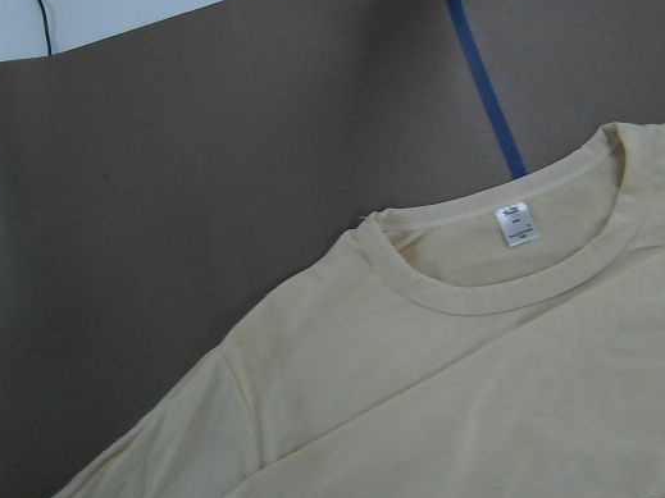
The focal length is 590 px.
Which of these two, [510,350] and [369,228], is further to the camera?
[369,228]

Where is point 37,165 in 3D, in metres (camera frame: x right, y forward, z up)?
(-0.213, 0.420, 0.060)

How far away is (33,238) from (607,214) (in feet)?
1.261

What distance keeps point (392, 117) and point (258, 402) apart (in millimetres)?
211

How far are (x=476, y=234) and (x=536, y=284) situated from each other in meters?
0.048

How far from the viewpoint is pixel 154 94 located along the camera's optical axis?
1.405 ft

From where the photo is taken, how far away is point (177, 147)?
416 millimetres

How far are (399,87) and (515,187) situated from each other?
10.6 cm

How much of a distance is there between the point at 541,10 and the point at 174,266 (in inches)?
12.30

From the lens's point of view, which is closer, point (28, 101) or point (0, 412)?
point (0, 412)

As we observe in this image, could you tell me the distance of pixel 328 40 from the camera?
16.89 inches

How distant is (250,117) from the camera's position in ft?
1.373

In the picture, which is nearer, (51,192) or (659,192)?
(659,192)

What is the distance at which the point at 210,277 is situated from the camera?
39.1 cm

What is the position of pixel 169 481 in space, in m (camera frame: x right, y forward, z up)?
(-0.100, 0.360, -0.143)

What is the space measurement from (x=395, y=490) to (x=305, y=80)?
279 mm

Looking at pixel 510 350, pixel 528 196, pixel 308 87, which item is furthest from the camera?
pixel 308 87

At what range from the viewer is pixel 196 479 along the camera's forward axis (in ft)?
1.178

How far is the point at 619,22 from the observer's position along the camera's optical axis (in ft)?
1.365

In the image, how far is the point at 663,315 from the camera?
0.365 m

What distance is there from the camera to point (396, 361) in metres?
0.369

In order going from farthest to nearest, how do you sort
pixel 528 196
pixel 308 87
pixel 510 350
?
1. pixel 308 87
2. pixel 528 196
3. pixel 510 350

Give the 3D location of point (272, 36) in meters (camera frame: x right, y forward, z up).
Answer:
(-0.044, 0.433, 0.157)
